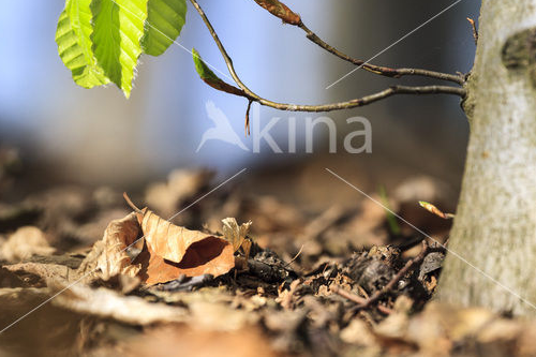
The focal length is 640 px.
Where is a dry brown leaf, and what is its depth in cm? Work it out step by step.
Location: (114, 305)
Endpoints: (48, 286), (184, 318)
Size in pixels = √((184 - 48)² + (318 - 286)²) = 140 px
Actual size ≈ 3.5 cm
Distance from the camera = focal length · actual size / size in pixels = 640 · 3.5 / 140 = 16.0 cm
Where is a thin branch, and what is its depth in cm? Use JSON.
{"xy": [288, 105], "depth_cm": 19.4}
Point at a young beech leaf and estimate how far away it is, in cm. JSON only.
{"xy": [121, 20], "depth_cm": 20.8}
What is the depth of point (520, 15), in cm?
16.6
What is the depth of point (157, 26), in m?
0.224
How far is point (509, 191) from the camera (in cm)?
15.9
